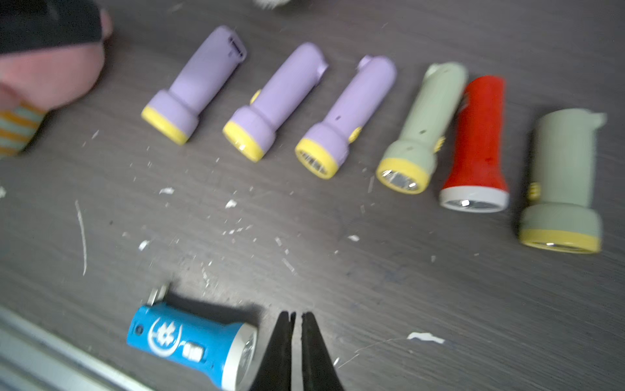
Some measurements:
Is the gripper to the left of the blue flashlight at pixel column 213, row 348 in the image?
no
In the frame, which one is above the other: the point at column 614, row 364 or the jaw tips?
the jaw tips
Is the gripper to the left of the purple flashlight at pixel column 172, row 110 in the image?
no
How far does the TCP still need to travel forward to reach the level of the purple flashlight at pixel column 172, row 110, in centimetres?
approx. 16.1 centimetres
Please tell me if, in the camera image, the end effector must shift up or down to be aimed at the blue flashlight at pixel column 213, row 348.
down
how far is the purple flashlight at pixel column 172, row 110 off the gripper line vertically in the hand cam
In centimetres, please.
up by 6.3 centimetres
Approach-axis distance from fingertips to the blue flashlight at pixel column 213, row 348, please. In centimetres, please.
approx. 5.1 centimetres
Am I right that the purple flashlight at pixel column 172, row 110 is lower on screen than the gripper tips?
no
